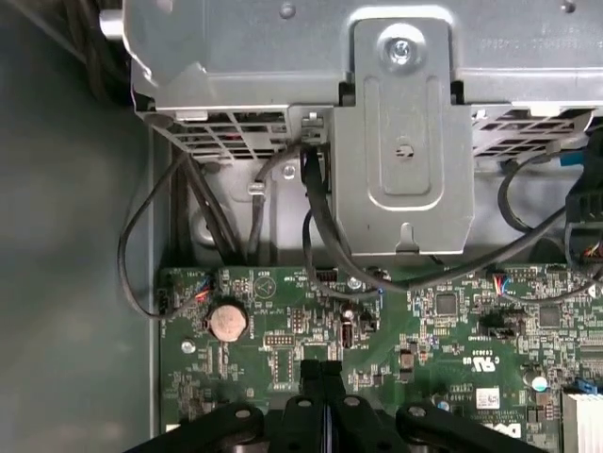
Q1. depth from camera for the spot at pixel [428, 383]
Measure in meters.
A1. around 0.209 m

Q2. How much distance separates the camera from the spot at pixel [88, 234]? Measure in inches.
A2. around 5.8 in

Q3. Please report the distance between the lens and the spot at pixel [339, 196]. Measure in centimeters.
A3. around 13.1 cm

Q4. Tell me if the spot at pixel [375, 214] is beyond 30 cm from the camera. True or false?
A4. false

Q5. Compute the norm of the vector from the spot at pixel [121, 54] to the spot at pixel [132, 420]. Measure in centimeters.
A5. around 16.6 cm

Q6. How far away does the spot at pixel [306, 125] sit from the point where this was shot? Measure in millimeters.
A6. around 150 mm

